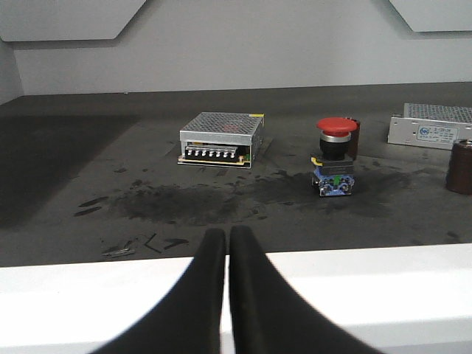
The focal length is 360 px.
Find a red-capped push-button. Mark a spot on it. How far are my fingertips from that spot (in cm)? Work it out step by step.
Where the fingertips would meet: pixel (228, 251), depth ≈ 12.0 cm
Red-capped push-button: pixel (333, 125), depth ≈ 36.1 cm
Ahead = object depth - fingertip depth = 36.1 - 12.0 = 24.1 cm
Right of the fingertips ≈ 10.4 cm
Down from the fingertips ≈ -6.5 cm
Straight-line distance = sqrt(ahead^2 + right^2 + down^2) = sqrt(24.1^2 + 10.4^2 + (-6.5)^2) = 27.0 cm
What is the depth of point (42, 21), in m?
0.86
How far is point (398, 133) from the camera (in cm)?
52.0
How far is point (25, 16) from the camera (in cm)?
84.9
